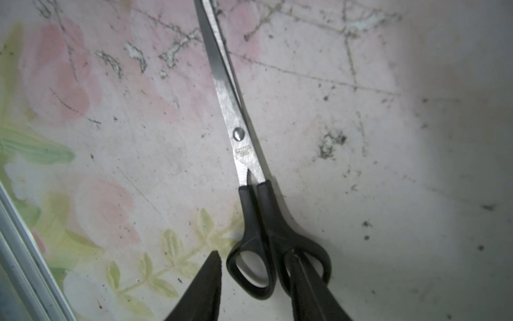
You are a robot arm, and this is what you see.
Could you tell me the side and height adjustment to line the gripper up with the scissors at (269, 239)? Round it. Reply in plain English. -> 1 centimeter right and 1 centimeter up, roughly.
